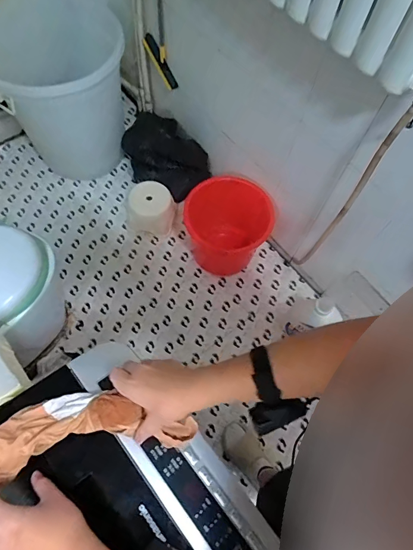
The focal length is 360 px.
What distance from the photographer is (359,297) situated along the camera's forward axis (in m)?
1.345

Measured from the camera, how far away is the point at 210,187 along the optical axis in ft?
4.772

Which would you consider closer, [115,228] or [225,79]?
[225,79]

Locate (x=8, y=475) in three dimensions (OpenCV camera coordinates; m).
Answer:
(-0.257, 0.261, 0.451)

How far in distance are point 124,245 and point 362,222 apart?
98.7cm

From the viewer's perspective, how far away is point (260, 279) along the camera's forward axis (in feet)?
5.133

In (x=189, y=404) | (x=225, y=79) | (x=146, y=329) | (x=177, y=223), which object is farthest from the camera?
(x=177, y=223)

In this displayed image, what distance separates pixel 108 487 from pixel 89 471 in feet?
0.114

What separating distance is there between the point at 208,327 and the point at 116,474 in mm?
971

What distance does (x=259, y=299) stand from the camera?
60.13 inches

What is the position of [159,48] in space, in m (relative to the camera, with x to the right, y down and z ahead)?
(-0.193, -0.923, 1.493)

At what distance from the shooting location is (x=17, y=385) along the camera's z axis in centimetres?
55.9

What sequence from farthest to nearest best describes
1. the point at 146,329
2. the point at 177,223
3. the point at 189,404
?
the point at 177,223 > the point at 146,329 > the point at 189,404

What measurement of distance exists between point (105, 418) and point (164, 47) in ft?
4.867

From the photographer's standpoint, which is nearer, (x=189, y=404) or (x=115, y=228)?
(x=189, y=404)

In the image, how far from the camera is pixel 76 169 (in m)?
1.691

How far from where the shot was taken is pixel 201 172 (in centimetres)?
161.8

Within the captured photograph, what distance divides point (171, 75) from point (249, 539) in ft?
5.311

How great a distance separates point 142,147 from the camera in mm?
1519

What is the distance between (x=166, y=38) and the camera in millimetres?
1423

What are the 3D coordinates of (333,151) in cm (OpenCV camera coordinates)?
(36.9, -36.0, 106.7)

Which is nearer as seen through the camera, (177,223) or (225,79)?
(225,79)

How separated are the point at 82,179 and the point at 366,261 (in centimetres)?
131.1
